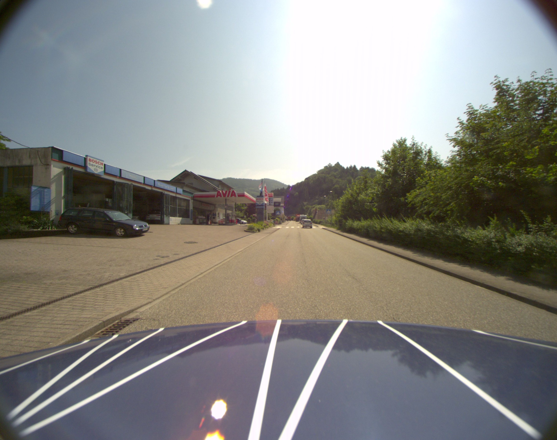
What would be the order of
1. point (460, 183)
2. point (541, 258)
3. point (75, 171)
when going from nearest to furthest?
point (541, 258) → point (460, 183) → point (75, 171)

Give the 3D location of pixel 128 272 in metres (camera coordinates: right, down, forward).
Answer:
(-4.62, 1.54, 5.96)

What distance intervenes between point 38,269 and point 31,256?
2098 mm

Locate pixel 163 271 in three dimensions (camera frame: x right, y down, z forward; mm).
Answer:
(-3744, 1585, 6299)

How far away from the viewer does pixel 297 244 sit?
13456 millimetres

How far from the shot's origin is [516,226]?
894cm

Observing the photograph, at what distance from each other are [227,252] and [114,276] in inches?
194

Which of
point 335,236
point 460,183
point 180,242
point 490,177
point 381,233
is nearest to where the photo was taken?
point 490,177

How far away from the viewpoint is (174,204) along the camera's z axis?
2808 centimetres

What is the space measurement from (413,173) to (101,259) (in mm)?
18786

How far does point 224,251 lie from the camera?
1016 centimetres

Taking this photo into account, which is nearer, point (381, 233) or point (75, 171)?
point (381, 233)

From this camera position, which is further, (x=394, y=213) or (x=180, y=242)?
(x=394, y=213)

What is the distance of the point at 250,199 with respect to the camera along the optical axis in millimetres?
31205

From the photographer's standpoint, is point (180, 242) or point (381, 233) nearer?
point (180, 242)

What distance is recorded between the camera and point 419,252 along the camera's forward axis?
9153 millimetres

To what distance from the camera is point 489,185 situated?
7.92 m

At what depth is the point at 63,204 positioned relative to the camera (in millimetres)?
12962

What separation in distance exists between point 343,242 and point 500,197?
9.29m

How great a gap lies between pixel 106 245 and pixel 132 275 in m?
5.52

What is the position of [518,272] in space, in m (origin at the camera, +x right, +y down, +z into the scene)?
(5.95, 1.24, 4.87)

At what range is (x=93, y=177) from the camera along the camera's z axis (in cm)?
1736

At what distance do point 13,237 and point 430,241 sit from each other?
68.9 feet
